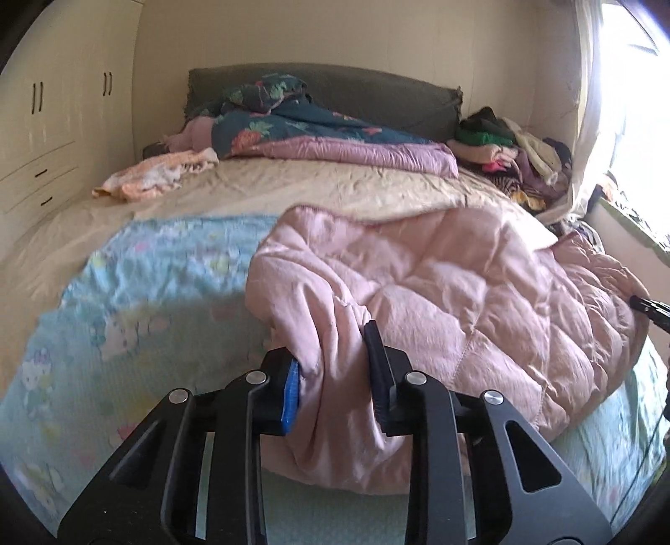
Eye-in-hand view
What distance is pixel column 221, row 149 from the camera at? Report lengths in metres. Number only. 1.03
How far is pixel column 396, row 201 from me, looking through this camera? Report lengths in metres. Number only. 0.72
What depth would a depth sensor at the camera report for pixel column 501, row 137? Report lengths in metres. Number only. 1.36
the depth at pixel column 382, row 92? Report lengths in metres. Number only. 1.58
